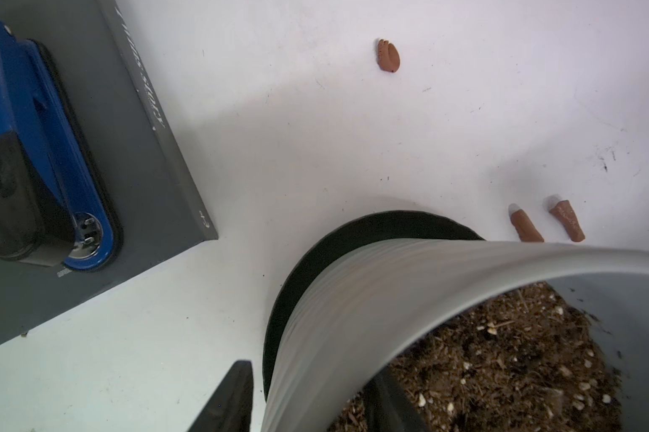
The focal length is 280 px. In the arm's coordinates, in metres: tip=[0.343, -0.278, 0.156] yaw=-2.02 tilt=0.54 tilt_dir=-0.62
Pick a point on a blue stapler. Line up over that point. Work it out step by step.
Blue stapler: at (44, 211)
Where the gripper would land: (294, 287)
Offset right in the image ≈ -0.132 m
Offset up in the image ≈ 0.055 m
Image right, in the arm's axes = (cos(yaw), sin(yaw)) = (cos(-2.02), sin(-2.02)) = (-0.434, -0.901)
Image up, in the arm's axes = (-sin(yaw), cos(yaw)) = (0.901, -0.434)
Move = offset right × image right + offset up × image up = -0.132 × (-0.434, -0.901) + 0.055 × (0.901, -0.434) = (0.107, 0.095) m
New position = tip + move = (0.343, -0.278) + (0.107, 0.095) = (0.450, -0.183) m
Length of the move = √(0.107² + 0.095²) = 0.143 m
Already lined up (within 0.02 m)? 0.143 ≥ 0.02, so no
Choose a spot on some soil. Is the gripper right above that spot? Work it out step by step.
Soil: at (511, 362)
Where the gripper would land: (294, 287)
Offset right in the image ≈ 0.103 m
Offset up in the image ≈ -0.017 m
Image right, in the arm's axes = (cos(yaw), sin(yaw)) = (cos(-2.02), sin(-2.02)) = (-0.434, -0.901)
Image up, in the arm's axes = (-sin(yaw), cos(yaw)) = (0.901, -0.434)
Move = offset right × image right + offset up × image up = 0.103 × (-0.434, -0.901) + (-0.017) × (0.901, -0.434) = (-0.060, -0.085) m
New position = tip + move = (0.343, -0.278) + (-0.060, -0.085) = (0.283, -0.363) m
Length of the move = √((-0.060)² + (-0.085)²) = 0.104 m
Lined up (within 0.02 m)? 0.104 ≥ 0.02, so no
